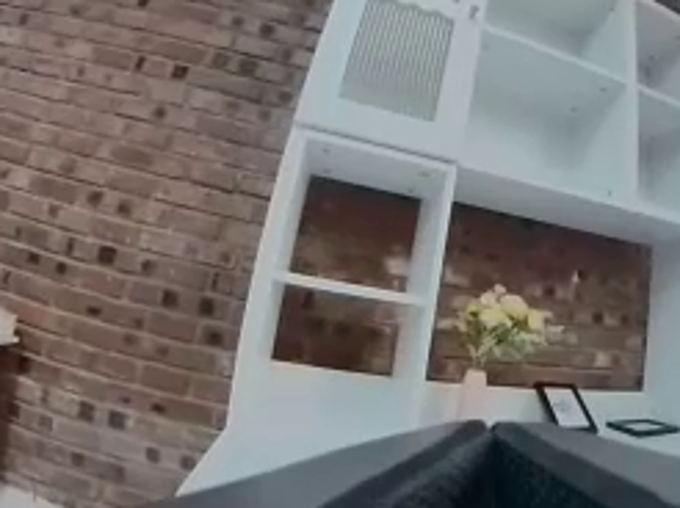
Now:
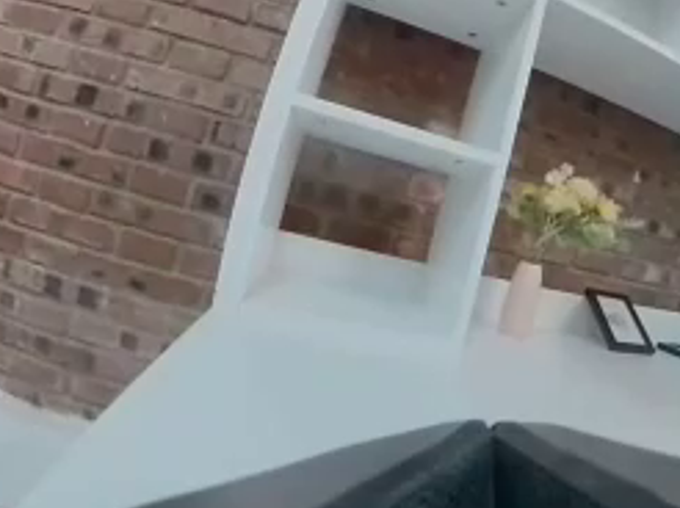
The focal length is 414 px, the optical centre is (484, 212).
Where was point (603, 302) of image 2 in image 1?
[550, 393]
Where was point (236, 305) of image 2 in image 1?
[244, 422]
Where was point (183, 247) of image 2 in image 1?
[195, 376]
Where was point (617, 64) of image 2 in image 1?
[530, 199]
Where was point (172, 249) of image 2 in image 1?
[186, 378]
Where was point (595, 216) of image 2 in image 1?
[524, 326]
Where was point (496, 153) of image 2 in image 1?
[425, 297]
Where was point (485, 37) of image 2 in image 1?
[420, 192]
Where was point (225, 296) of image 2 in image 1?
[235, 416]
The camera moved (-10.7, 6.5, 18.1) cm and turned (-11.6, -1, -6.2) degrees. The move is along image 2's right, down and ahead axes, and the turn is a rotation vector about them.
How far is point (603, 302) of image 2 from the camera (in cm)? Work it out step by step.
Same point in image 1: (550, 393)
Lens distortion: too large to triangulate
Estimated depth ≈ 82.5 cm
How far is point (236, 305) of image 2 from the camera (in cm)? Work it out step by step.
Same point in image 1: (244, 422)
Lens distortion: too large to triangulate
Estimated depth ≈ 41.4 cm
